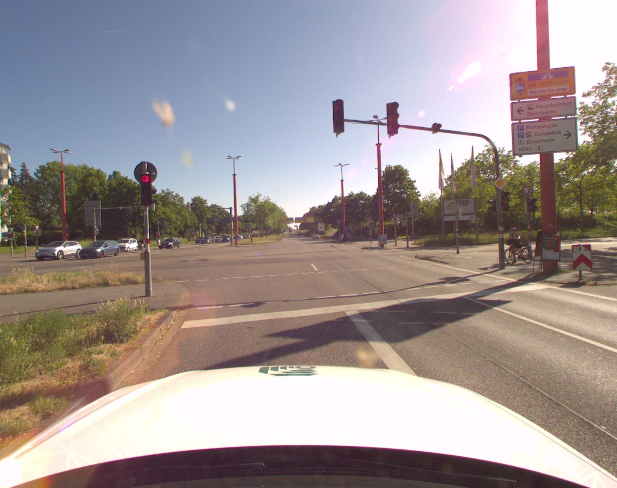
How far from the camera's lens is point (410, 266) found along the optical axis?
16.0 metres

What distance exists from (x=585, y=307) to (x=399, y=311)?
3669 mm

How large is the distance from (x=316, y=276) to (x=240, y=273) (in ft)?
10.2

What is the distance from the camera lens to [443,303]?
25.0 feet

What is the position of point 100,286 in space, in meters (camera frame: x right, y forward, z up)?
(-6.81, 10.99, -1.36)

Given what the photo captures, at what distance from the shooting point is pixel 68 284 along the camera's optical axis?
10756 millimetres

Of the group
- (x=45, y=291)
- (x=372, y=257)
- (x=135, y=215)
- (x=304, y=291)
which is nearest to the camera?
(x=304, y=291)

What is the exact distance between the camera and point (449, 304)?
7610mm

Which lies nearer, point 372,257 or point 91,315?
point 91,315

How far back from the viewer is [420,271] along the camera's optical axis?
45.9ft

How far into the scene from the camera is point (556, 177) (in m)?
47.6

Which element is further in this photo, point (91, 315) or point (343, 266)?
point (343, 266)

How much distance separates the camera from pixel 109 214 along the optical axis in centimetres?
6107

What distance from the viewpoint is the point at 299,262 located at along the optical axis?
18613mm

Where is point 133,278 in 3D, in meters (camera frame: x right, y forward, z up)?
(-6.03, 11.67, -1.16)

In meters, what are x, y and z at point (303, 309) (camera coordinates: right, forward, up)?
(-0.12, 7.14, -1.31)

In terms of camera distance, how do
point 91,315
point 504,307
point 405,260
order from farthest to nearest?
point 405,260 > point 504,307 > point 91,315

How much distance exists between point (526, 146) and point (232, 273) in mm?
11696

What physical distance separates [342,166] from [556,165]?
29052 mm

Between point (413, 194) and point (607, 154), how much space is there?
43.8 meters

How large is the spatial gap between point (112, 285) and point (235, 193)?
39.7 metres

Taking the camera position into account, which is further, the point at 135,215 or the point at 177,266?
the point at 135,215

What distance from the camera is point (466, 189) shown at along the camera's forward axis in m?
63.1
